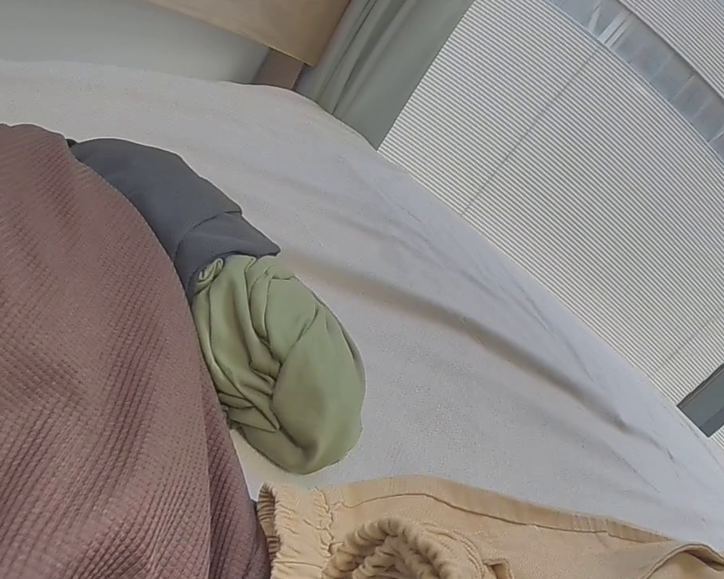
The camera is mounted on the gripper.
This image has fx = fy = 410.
Pick the nearer of the point at (153, 262) and the point at (427, 350).
a) the point at (153, 262) b) the point at (427, 350)

a

What's the 3D distance the point at (690, 213) to the point at (345, 268)?
a) 115.0 centimeters b) 210.7 centimeters

a

If you measured from the camera, how much farther would the point at (345, 268) be than the point at (212, 456)?
a) 22.6 centimeters b) 32.5 centimeters

a

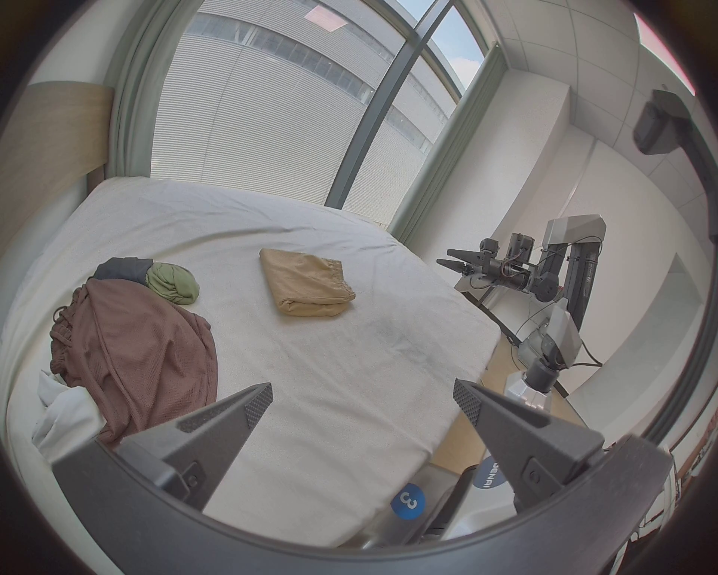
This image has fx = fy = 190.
Pick the nearer of the point at (408, 148) and the point at (310, 321).
a) the point at (408, 148) b) the point at (310, 321)

b

What's the 3D distance the point at (312, 327) to the point at (331, 186)?
a) 66.4 centimeters b) 143.5 centimeters

b

If you measured from the camera, how much farther would the point at (270, 206) be than the point at (301, 364)?
a) 123.9 centimeters b) 27.2 centimeters c) 12.7 centimeters d) 58.1 centimeters

d

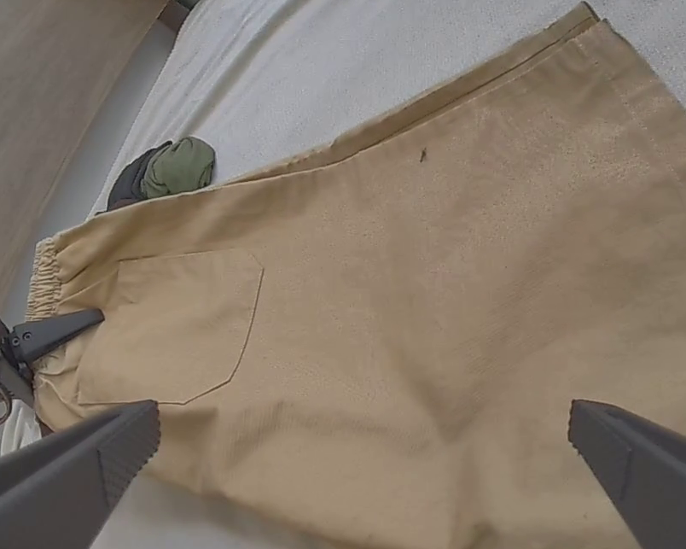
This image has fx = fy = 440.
Pick the nearer of the point at (373, 284) and the point at (261, 75).
a) the point at (261, 75) b) the point at (373, 284)

b

What's the 3D distance the point at (373, 284) to the point at (526, 493)?
a) 6.7 centimeters b) 13.5 centimeters

b

If you measured from the camera, how much farther would the point at (142, 172) be than the point at (526, 493)?
a) 39.4 centimeters b) 67.2 centimeters c) 114.5 centimeters

a

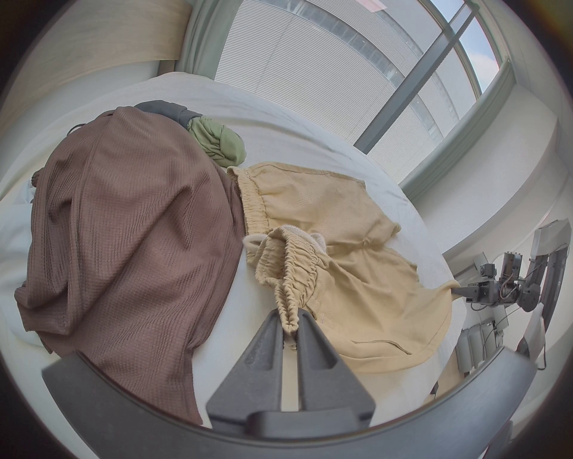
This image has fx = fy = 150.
Pick the nearer of the point at (248, 300) and the point at (249, 134).
a) the point at (249, 134) b) the point at (248, 300)

b

What's the 3D distance the point at (164, 349) to the point at (249, 134)?
a) 15.1 centimeters b) 43.8 centimeters c) 21.6 centimeters d) 30.7 centimeters

b

If you measured from the camera, how much farther would the point at (176, 159) be than the point at (306, 291)?
a) 4.0 centimeters b) 2.1 centimeters

a

